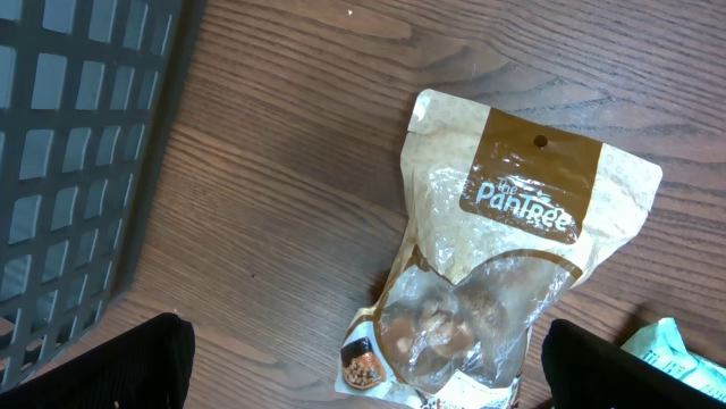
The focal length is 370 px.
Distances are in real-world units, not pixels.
The Euclidean distance from the spot at pixel (328, 267) to the spot at pixel (290, 228) measures 4.2 centimeters.
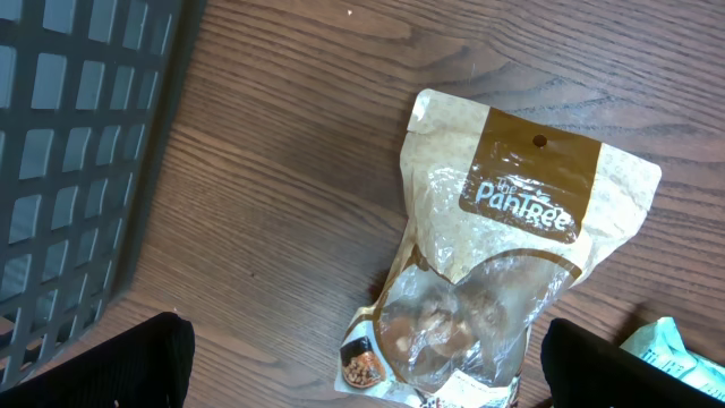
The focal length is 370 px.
The Euclidean distance from the spot at pixel (194, 277) to the spot at pixel (58, 96) measures 18.5 centimeters.
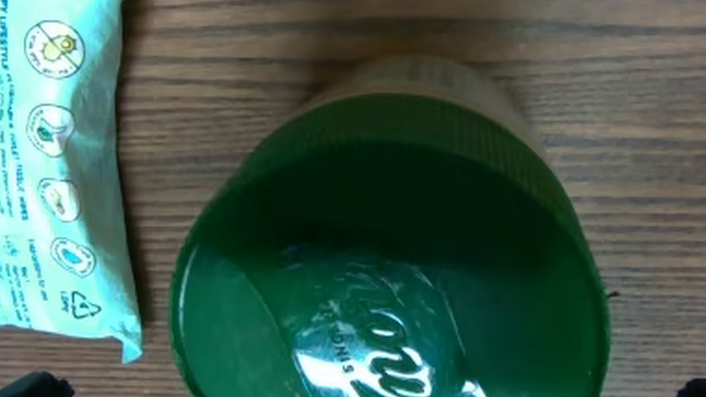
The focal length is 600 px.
The Euclidean distance from the spot at pixel (323, 171) to the spot at pixel (453, 308) measures 2.7 centimeters.
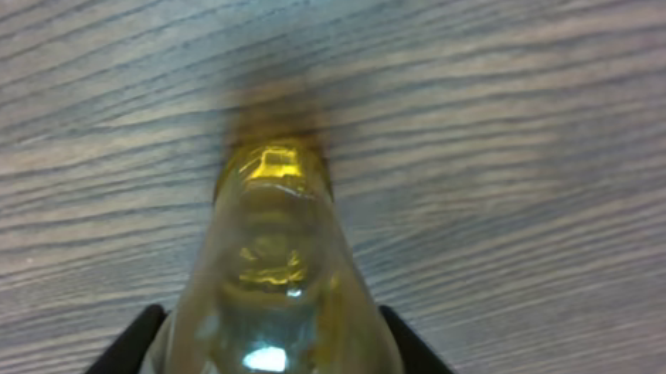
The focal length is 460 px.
The Euclidean distance from the spot at pixel (275, 102) to the spot at pixel (309, 157) measures 2.5 centimeters.
